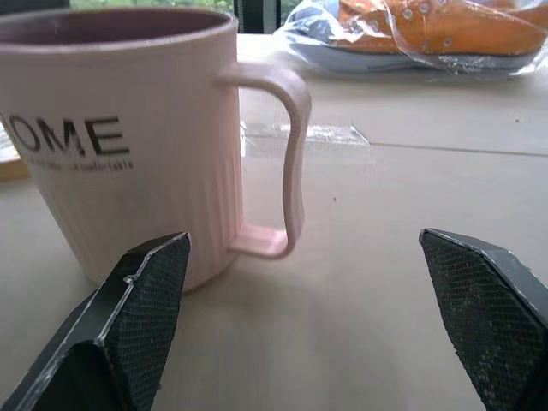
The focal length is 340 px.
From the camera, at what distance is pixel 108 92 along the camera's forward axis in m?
0.086

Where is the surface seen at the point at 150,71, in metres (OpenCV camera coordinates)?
(-0.031, -0.035, 0.088)

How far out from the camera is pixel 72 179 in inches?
3.94

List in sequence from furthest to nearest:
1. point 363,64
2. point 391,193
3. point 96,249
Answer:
point 363,64, point 391,193, point 96,249

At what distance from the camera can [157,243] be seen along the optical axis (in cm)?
8.3

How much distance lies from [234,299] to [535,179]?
0.194 metres

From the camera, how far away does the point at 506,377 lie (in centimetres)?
6.4

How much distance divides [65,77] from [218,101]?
0.142 feet

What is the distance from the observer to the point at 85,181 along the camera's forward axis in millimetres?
100

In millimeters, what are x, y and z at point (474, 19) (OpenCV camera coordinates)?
(209, -188, 336)

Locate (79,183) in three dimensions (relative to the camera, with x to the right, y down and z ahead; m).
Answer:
(-0.057, -0.006, 0.101)

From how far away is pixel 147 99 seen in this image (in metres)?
0.091

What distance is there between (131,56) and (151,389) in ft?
0.256

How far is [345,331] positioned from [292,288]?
0.027 m

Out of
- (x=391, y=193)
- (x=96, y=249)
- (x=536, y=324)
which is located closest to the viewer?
(x=536, y=324)

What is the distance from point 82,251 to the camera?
0.410ft

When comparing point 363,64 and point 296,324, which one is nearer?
point 296,324

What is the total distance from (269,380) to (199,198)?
6.5cm

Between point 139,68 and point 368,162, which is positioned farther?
point 368,162

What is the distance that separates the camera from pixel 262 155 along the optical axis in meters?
0.230

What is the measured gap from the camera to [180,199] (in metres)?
0.113

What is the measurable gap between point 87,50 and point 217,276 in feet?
0.316

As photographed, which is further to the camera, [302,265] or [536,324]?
[302,265]
